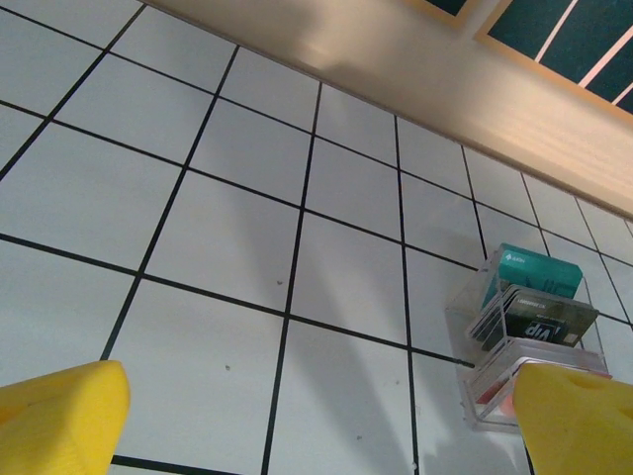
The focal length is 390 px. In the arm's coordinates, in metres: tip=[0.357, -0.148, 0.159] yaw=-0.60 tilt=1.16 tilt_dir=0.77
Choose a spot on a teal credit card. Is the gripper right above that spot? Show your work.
Teal credit card: pixel (519, 266)
Where the gripper would land: (197, 464)
Gap right in the picture ≈ 0.206 m
Gap up in the picture ≈ 0.138 m
Picture right, in the arm's axes = (cos(yaw), sin(yaw)) = (cos(-0.60), sin(-0.60)) = (0.825, -0.565)
Picture up, in the arm's axes = (-sin(yaw), cos(yaw)) = (0.565, 0.825)
Move = gap right × picture right + gap up × picture up = 0.206 × (0.825, -0.565) + 0.138 × (0.565, 0.825) = (0.248, -0.003) m
Target = tip + move = (0.357, -0.148) + (0.248, -0.003) = (0.605, -0.151) m
Length of the move = √(0.248² + (-0.003)²) = 0.248 m
Lined up (within 0.02 m)? 0.248 ≥ 0.02, so no
